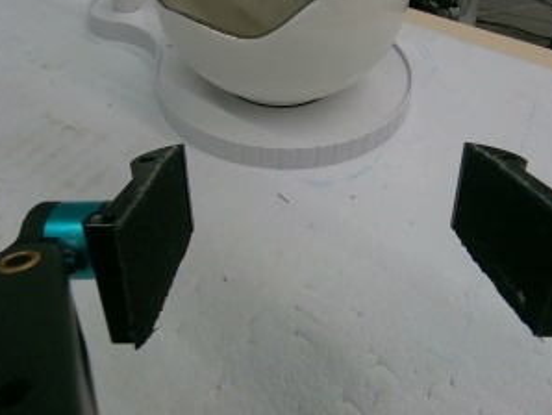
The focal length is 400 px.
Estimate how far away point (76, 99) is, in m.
0.253
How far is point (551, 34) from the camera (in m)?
1.643
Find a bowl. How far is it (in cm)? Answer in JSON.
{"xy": [284, 45], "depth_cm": 17.5}
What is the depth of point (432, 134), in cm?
24.3
